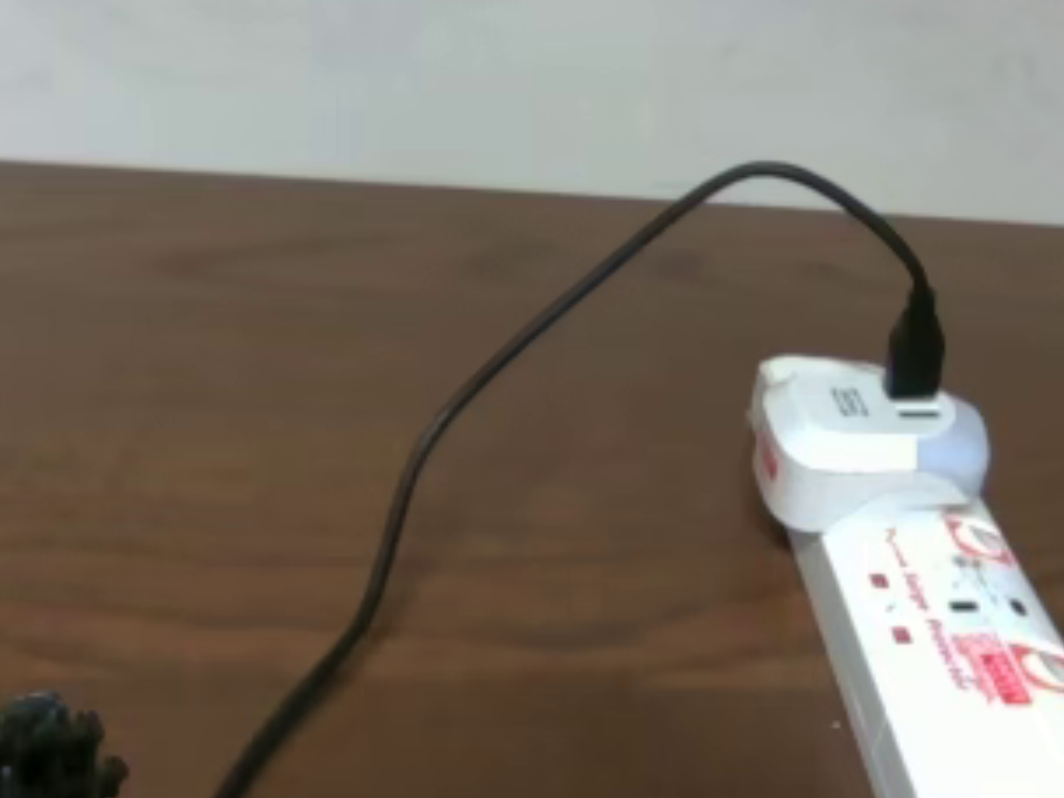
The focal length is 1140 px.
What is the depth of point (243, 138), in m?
0.59
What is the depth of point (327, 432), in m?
0.41
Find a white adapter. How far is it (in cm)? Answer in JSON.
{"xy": [999, 761], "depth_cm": 27.8}
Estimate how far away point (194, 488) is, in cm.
37.7
